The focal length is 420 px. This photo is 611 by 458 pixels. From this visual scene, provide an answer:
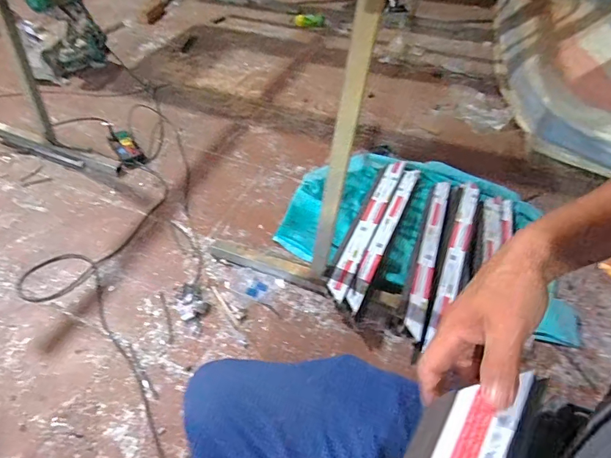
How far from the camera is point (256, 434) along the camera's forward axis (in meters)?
0.453

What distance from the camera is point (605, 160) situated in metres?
1.487

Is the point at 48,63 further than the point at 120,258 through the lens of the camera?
Yes

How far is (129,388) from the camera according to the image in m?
0.937

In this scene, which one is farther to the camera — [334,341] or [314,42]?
[314,42]

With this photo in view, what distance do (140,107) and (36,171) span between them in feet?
1.552

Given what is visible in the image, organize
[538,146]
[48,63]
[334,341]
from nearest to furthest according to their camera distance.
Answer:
[334,341] → [538,146] → [48,63]

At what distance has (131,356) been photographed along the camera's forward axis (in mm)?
995

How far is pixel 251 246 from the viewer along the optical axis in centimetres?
128.2

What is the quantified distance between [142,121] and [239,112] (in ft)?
1.421

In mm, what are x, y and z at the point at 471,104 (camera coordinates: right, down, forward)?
(744, -566, 1997)

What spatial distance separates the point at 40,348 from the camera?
0.978 m

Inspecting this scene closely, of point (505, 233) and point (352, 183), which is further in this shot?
point (352, 183)

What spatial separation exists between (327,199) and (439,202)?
22.16 inches

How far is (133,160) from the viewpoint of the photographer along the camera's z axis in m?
1.507

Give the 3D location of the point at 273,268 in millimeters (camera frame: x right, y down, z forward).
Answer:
(-96, 116, 1210)

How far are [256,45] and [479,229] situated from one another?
1.759 metres

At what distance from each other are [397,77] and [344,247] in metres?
1.325

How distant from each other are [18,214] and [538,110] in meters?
1.855

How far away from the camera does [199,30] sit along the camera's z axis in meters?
2.415

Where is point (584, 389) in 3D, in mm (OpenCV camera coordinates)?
(658, 383, 1077)

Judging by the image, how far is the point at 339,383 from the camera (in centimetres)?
48.0

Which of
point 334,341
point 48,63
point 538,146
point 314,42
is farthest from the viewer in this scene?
point 314,42
